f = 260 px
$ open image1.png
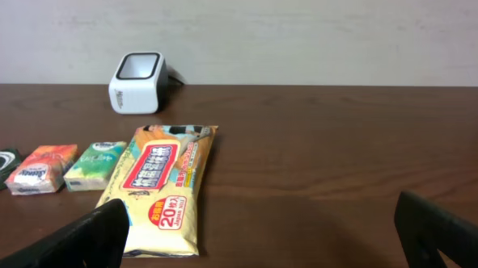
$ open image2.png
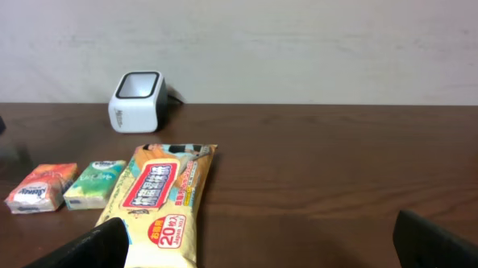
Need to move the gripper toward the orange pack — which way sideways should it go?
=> left
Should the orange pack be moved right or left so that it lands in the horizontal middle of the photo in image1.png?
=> right
